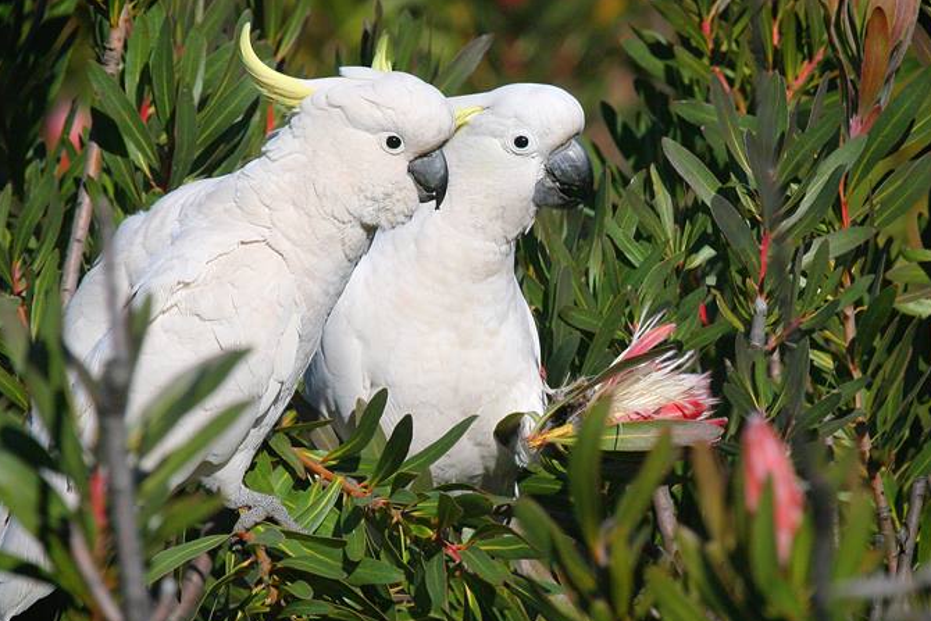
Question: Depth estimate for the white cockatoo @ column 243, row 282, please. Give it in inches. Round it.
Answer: 43 inches

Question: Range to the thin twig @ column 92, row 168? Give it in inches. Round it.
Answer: 46 inches

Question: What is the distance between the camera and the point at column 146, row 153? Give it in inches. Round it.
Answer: 45 inches

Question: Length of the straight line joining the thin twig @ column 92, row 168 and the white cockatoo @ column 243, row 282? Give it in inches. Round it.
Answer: 6 inches

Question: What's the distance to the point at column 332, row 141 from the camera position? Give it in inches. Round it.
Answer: 43 inches

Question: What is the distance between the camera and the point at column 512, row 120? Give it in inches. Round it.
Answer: 48 inches

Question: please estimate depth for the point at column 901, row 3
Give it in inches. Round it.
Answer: 42 inches

